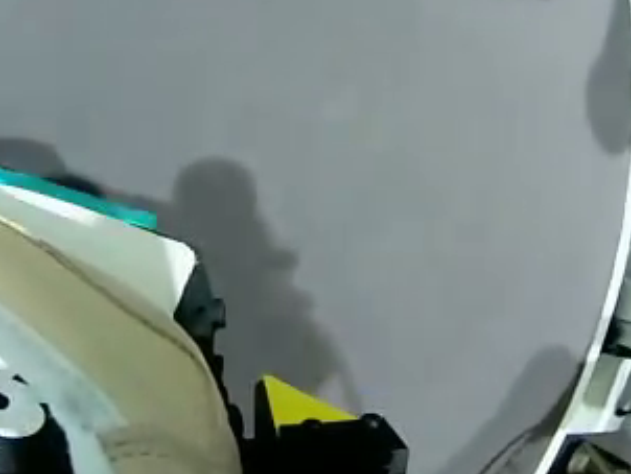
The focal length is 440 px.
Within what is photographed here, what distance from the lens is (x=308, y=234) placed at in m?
0.407

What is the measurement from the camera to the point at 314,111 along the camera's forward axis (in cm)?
39.8

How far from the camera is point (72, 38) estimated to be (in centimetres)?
32.5

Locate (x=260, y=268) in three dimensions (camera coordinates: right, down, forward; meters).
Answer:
(-0.050, 0.028, 0.397)

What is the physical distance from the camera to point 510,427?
1.704ft

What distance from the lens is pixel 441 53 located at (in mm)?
434

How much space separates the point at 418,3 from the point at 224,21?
21.2 cm

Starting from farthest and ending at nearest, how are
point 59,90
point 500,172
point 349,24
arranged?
point 500,172 > point 349,24 > point 59,90

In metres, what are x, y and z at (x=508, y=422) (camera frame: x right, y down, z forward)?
(0.267, 0.246, 0.517)

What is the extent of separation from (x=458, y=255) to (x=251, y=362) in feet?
0.786

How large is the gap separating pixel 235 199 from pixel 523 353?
0.404m

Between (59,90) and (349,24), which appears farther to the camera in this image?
(349,24)

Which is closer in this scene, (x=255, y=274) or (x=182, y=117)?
(x=182, y=117)

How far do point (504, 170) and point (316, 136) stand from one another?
227mm

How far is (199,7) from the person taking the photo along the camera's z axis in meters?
0.357

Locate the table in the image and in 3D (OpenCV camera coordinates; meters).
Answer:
(278, 34), at (-0.029, -0.188, 0.381)

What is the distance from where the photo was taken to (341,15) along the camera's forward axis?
397 millimetres

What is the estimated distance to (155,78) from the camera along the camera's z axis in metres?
0.353
